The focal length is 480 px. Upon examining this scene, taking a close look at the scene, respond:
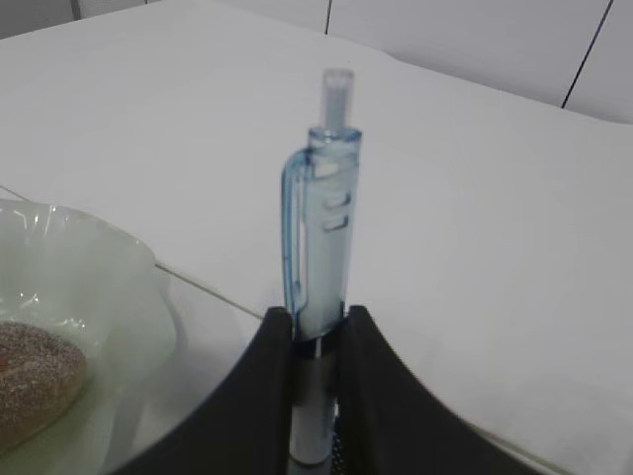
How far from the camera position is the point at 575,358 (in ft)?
1.111

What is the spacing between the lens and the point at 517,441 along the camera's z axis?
0.285 meters

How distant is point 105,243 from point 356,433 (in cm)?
26.0

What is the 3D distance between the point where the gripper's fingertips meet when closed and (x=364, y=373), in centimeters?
3.6

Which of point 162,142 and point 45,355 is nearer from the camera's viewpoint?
point 45,355

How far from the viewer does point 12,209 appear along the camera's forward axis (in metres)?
0.313

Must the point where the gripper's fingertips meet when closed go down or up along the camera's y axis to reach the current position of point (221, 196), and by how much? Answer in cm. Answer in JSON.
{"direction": "up", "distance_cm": 4.5}

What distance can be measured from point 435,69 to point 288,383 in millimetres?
790

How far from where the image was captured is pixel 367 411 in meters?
0.075

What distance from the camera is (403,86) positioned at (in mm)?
701

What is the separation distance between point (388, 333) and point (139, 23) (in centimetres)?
68.4

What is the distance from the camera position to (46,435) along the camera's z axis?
0.822 feet

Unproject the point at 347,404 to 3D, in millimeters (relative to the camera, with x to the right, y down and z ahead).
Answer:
(6, 38, 99)

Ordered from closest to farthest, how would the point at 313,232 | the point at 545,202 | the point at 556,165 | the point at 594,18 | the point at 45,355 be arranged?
1. the point at 313,232
2. the point at 45,355
3. the point at 545,202
4. the point at 556,165
5. the point at 594,18

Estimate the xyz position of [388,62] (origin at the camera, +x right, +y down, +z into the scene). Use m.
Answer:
(0.110, -0.247, 0.773)

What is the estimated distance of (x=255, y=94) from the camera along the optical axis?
0.623 m

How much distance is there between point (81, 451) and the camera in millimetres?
218

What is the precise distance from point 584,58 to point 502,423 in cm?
60.4

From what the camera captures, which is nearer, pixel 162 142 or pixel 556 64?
pixel 162 142

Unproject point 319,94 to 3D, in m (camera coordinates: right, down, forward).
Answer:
(0.002, -0.164, 0.644)

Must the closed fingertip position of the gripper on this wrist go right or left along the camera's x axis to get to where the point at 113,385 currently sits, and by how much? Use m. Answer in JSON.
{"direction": "left", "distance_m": 0.108}

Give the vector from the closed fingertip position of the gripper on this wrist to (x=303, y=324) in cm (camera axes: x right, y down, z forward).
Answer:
(-0.2, -0.2, -1.4)

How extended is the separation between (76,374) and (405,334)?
204mm

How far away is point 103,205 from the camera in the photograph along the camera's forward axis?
1.351 ft

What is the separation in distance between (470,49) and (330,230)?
0.758 m

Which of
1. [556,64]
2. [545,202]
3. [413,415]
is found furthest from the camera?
[556,64]

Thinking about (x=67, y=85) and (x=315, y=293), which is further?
(x=67, y=85)
